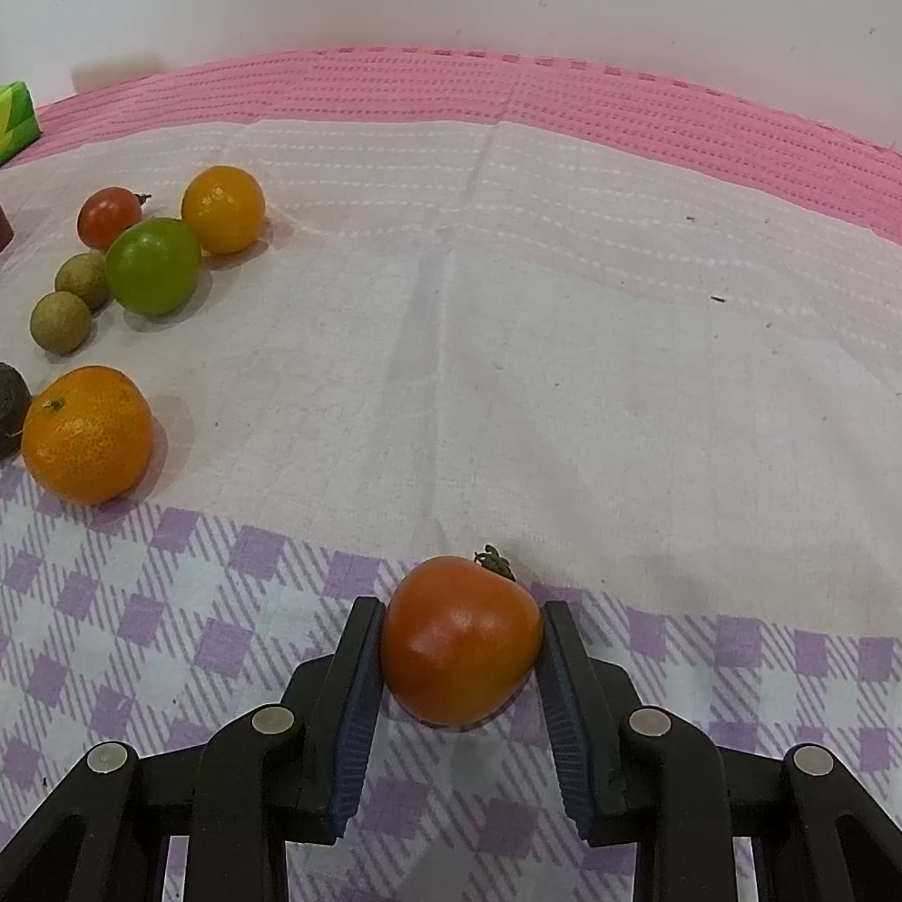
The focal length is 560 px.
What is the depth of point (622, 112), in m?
0.285
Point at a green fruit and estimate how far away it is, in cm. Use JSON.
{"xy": [155, 259], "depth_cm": 16.3}
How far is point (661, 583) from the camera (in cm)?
13.4
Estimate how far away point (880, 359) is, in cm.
18.1
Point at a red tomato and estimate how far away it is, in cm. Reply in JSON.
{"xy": [463, 632], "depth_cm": 10.1}
